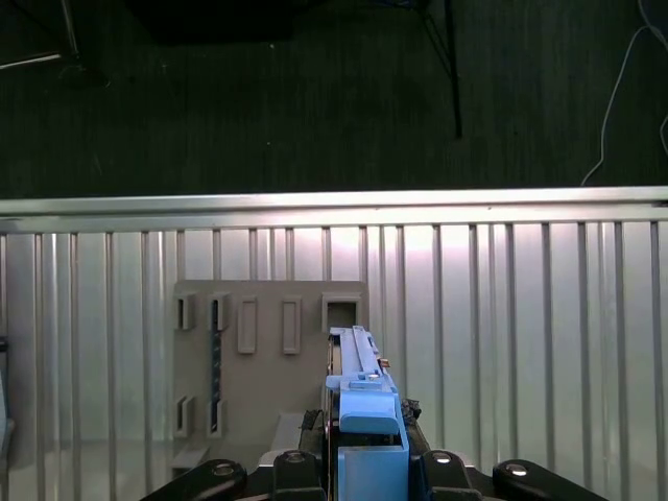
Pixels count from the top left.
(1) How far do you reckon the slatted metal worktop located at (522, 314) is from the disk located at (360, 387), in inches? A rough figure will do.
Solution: 14 inches.
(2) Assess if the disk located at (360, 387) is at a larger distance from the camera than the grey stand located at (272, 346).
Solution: No.
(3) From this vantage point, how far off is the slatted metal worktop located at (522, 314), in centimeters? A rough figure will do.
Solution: 44 centimeters.
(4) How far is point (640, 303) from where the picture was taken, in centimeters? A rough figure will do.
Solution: 44 centimeters.
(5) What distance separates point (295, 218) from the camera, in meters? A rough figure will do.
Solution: 0.45 meters.
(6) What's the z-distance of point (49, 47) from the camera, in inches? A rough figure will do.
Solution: 50 inches.
